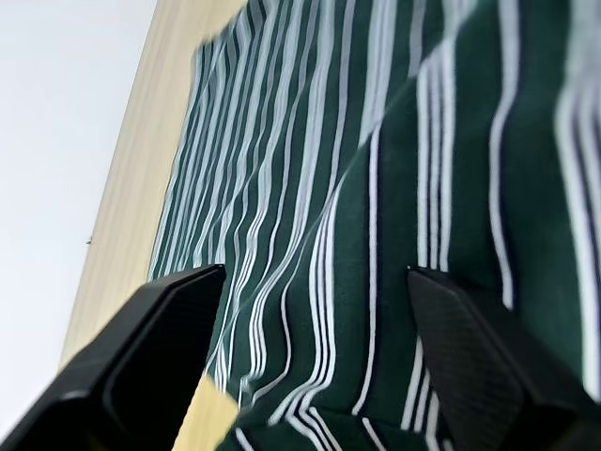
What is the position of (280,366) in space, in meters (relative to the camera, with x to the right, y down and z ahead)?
(-0.010, 0.052, 0.119)

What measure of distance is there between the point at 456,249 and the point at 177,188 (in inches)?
11.63

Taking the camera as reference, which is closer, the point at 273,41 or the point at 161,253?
the point at 273,41

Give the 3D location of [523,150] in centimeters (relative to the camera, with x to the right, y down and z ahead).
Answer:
(6.1, -2.6, 8.0)

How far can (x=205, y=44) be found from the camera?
33.8 cm

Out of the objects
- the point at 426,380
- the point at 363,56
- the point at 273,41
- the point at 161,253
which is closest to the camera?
the point at 426,380

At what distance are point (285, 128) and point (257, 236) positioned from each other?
7.0cm

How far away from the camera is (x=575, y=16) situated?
0.076 meters

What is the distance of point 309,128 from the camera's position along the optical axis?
16.0 centimetres

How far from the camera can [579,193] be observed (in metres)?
0.073

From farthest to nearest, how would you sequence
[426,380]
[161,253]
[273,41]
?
1. [161,253]
2. [273,41]
3. [426,380]

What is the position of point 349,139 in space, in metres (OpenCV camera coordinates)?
(0.022, -0.050, 0.137)

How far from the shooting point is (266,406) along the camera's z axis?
112mm

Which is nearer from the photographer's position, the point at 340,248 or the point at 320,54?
the point at 340,248

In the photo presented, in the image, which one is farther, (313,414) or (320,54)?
(320,54)

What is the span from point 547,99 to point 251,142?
0.175m

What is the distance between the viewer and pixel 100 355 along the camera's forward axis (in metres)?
0.053

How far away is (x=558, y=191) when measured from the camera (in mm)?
75

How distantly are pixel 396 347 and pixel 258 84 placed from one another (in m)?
0.215

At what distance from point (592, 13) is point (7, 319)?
914mm

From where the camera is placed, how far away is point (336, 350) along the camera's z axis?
4.00 inches

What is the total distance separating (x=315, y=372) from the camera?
106mm

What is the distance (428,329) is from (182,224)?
0.821 feet
